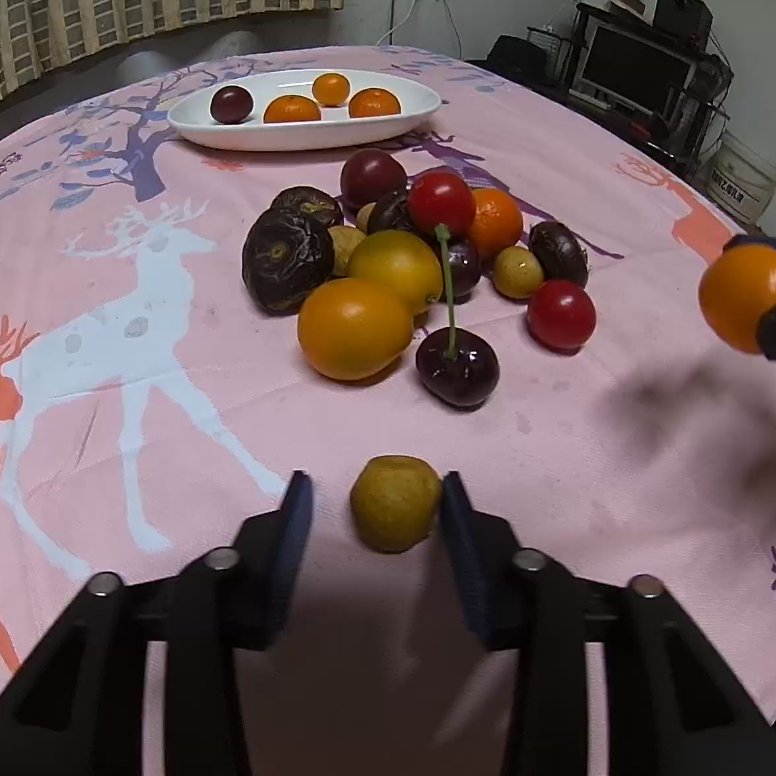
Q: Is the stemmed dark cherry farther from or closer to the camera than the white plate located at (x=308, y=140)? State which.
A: closer
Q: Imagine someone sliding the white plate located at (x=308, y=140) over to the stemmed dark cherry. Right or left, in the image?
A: right
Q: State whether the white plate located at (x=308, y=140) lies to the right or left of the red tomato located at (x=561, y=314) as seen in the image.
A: left
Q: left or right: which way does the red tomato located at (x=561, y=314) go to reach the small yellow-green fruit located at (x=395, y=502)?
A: left
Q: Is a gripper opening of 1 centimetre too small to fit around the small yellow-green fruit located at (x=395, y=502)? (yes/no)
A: Yes
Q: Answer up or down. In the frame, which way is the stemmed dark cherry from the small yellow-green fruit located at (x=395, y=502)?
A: up
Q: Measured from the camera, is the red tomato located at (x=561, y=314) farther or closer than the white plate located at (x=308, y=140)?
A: closer
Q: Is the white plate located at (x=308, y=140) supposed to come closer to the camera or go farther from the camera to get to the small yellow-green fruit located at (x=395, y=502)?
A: closer
